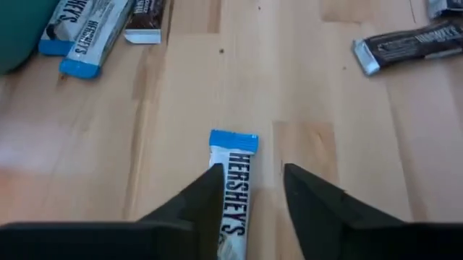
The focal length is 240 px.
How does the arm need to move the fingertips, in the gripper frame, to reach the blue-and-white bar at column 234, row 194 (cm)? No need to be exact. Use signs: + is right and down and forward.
(-1, 3, 3)

